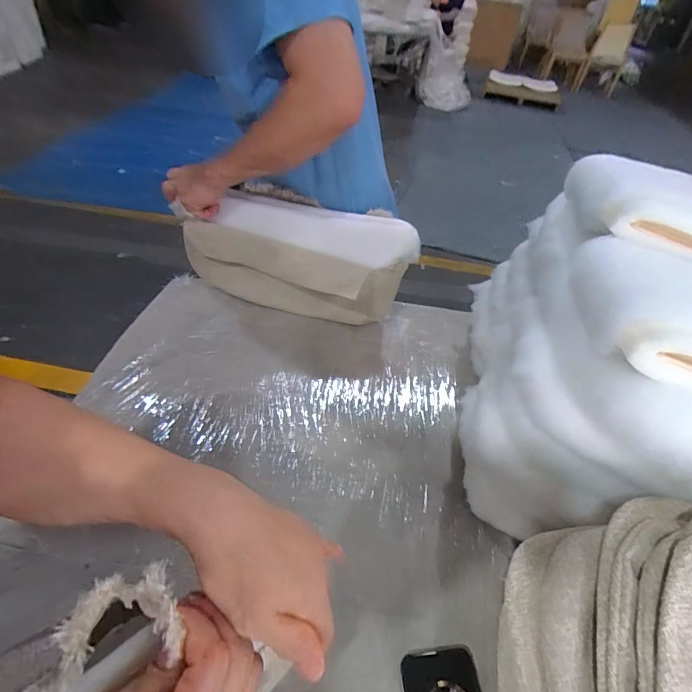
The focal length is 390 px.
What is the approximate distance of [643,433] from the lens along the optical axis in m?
0.311

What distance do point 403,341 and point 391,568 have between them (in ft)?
1.389

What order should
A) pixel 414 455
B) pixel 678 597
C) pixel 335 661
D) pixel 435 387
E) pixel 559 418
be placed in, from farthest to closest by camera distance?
pixel 435 387, pixel 414 455, pixel 335 661, pixel 559 418, pixel 678 597

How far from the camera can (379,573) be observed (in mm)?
504

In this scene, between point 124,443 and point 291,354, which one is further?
point 291,354

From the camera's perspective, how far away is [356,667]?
1.411 ft

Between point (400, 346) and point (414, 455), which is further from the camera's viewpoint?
point (400, 346)

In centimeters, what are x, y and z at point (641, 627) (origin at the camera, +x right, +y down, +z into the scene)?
(21.7, 20.7, 28.7)

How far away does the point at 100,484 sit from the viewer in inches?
10.93

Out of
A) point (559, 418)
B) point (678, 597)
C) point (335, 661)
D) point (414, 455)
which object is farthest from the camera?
point (414, 455)

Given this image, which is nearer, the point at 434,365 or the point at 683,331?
the point at 683,331

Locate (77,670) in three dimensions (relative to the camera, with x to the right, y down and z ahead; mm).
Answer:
(-163, 197, 238)

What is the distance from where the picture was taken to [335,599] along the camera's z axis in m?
0.473

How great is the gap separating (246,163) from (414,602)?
25.77 inches

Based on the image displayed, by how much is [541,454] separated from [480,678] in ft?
0.858

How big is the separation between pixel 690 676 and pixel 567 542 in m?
0.109

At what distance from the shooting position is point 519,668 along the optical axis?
0.302 metres

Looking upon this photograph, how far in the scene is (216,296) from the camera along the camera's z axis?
0.851 m

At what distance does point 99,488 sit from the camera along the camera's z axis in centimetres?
27.9

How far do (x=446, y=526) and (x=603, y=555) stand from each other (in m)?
0.260

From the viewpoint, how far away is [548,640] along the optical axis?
29.9cm

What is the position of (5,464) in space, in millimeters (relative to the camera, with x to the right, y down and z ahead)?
(-246, 86, 284)

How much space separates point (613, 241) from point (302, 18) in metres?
0.438
